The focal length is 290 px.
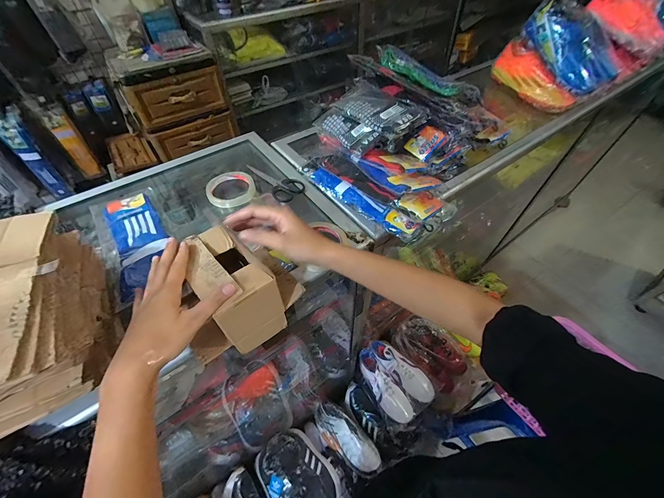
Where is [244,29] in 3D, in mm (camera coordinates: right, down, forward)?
(-460, -1155, 1526)

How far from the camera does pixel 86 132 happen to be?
4.952 ft

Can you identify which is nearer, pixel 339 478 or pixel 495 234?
pixel 339 478

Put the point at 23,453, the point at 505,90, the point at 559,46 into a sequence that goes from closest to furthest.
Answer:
the point at 23,453 < the point at 559,46 < the point at 505,90

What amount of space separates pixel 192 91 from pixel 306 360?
1318mm

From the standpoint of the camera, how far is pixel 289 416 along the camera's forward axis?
1.03 m

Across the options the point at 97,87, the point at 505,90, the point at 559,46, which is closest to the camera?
the point at 559,46

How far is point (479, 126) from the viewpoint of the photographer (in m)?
0.57

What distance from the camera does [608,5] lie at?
32.51 inches

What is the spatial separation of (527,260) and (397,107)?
140.1cm

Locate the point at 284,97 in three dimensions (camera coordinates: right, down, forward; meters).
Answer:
(-0.289, -0.930, 1.780)

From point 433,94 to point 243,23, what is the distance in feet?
4.72

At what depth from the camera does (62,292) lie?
0.32m

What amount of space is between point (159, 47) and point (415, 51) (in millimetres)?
1860

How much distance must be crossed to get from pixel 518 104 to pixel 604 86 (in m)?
0.19

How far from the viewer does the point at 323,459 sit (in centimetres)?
93.9

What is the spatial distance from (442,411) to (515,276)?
0.92 meters

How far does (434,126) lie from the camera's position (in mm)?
586

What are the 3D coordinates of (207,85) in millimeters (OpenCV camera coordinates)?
(-597, -784, 1388)

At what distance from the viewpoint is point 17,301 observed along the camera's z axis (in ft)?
0.91

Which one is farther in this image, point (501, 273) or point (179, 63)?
point (501, 273)

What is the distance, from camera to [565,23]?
0.72 m

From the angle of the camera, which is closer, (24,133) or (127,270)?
(127,270)
